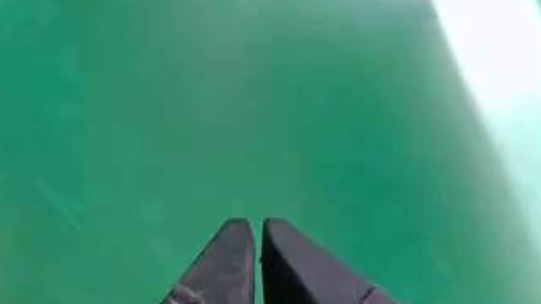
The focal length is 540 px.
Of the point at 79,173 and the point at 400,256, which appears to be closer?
the point at 79,173

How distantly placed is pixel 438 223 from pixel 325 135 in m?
0.079

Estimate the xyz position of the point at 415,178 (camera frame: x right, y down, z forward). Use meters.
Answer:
(0.078, 0.015, 0.306)

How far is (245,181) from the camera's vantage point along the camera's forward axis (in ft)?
0.807

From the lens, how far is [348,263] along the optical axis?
257 millimetres

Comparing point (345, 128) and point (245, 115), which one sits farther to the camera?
point (345, 128)

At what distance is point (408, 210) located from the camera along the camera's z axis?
0.961 feet

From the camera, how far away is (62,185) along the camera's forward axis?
0.656ft

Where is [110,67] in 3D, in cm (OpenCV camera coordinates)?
(-7.1, -3.8, 23.4)

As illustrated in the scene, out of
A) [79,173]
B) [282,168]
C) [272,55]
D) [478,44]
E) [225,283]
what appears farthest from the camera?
[478,44]

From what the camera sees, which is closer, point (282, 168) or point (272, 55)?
point (282, 168)

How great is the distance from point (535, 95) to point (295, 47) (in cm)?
21.0

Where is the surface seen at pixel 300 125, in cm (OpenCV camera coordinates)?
(1.4, -1.3, 27.9)

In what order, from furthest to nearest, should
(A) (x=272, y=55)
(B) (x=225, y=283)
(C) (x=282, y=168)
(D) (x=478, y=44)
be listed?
(D) (x=478, y=44), (A) (x=272, y=55), (C) (x=282, y=168), (B) (x=225, y=283)

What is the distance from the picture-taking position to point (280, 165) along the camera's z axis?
26.1cm

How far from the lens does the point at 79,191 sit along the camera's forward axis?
0.665ft

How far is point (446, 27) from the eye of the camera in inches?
15.43

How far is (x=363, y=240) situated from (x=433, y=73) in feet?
0.466

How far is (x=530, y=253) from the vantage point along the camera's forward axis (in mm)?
328

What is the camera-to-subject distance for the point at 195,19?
27.4cm

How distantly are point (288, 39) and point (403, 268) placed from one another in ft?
0.443

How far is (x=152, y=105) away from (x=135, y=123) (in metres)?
0.013

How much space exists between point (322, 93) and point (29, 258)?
0.174 metres
